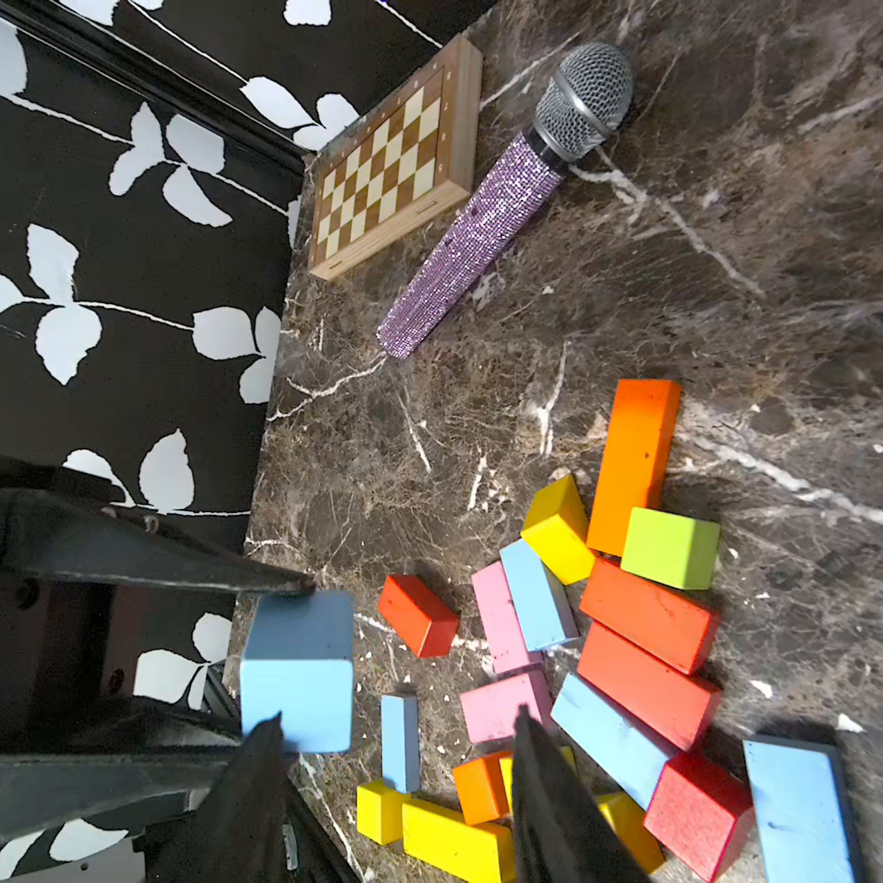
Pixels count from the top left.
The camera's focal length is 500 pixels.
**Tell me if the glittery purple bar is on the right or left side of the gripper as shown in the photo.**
Right

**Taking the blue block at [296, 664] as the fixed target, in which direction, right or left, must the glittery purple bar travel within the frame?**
Left

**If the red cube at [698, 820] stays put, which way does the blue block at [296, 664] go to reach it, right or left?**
Right

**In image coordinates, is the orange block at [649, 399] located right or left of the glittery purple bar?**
Right

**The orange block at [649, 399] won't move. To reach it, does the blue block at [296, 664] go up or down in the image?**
Up

